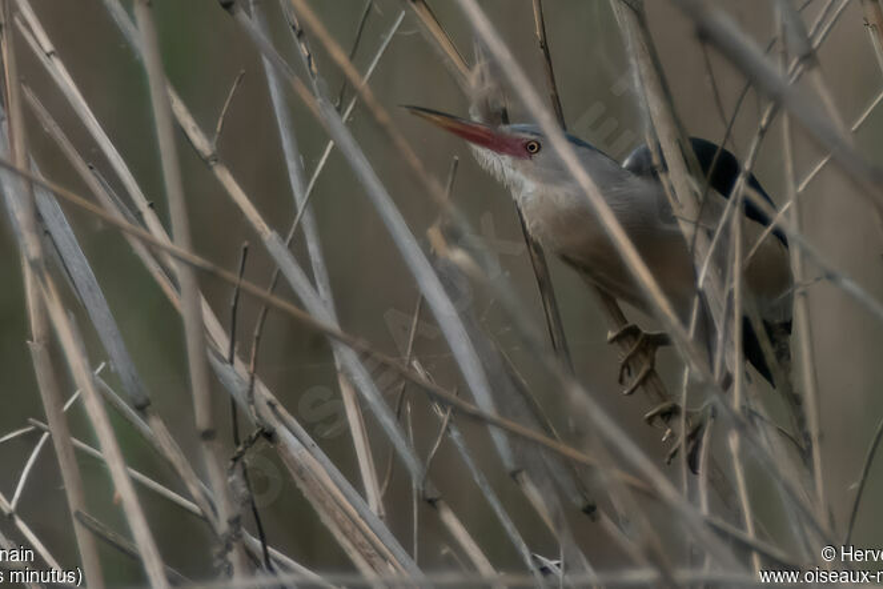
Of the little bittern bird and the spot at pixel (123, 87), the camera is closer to the little bittern bird.
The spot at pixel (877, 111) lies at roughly 48 inches from the camera.
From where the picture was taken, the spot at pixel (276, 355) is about 47 inches away.
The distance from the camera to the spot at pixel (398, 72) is 48 inches.
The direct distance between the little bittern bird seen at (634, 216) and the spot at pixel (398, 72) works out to 11 inches.
